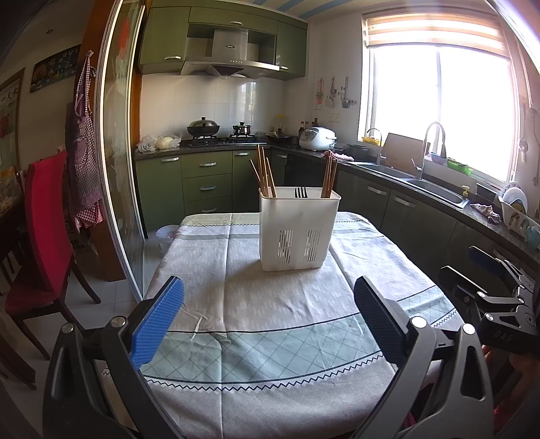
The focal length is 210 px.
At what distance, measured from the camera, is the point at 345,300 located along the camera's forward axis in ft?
1.141

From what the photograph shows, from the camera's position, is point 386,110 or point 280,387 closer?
point 280,387

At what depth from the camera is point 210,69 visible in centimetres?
163.6

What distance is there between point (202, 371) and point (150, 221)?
5.962 feet

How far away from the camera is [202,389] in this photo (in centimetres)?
18.7

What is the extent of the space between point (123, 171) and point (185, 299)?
1199 mm

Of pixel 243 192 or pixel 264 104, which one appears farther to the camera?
pixel 264 104

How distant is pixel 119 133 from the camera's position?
97.5cm

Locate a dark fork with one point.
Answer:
(300, 192)

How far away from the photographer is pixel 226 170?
73.51 inches

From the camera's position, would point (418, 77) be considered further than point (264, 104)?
No

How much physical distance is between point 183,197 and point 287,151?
3.370 ft

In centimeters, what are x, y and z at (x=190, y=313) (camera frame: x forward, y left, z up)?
(30.4, 12.9, -15.2)

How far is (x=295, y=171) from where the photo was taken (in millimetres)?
1700

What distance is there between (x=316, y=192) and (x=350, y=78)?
1.873m

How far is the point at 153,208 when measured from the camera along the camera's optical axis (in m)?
1.677

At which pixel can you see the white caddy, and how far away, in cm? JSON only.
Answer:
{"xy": [299, 230], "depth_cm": 37.8}

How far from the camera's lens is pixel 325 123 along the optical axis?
1.980 m

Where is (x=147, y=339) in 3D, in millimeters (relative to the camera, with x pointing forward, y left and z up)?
(68, 52, -51)

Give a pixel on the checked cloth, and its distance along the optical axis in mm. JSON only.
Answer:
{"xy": [270, 344], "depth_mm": 264}
